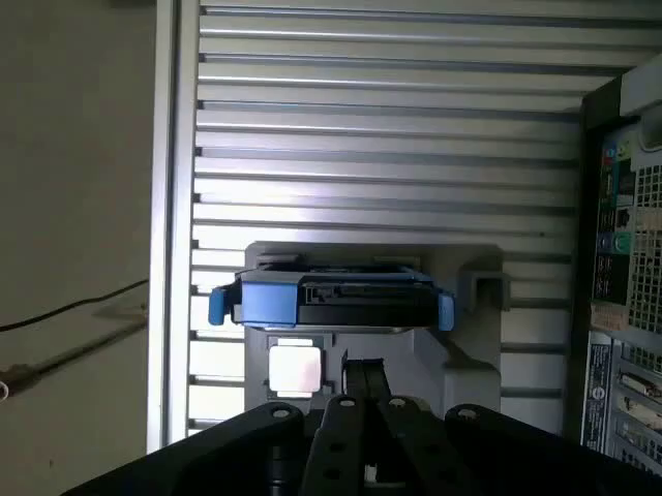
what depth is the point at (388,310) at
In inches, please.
7.6 in
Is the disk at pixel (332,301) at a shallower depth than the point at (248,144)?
Yes
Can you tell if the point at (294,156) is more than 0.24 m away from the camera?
Yes
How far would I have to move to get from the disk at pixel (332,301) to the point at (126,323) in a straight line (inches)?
44.1 in
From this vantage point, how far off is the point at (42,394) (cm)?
114.4 cm
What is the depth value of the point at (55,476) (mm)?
1163 mm
